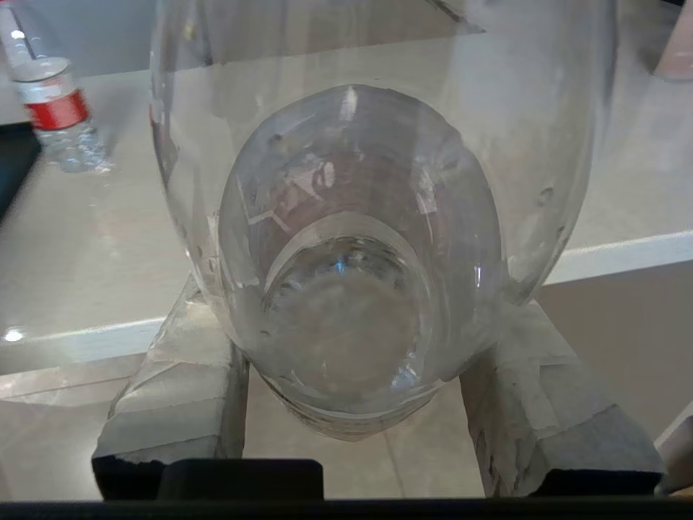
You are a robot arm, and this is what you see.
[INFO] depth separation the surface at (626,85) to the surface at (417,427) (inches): 19.7
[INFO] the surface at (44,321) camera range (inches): 13.9
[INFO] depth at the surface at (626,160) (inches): 19.3
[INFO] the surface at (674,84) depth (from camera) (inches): 24.7
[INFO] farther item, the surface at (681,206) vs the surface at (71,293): surface at (681,206)
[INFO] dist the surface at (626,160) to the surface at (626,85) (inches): 7.6
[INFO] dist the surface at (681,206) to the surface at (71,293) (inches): 21.4
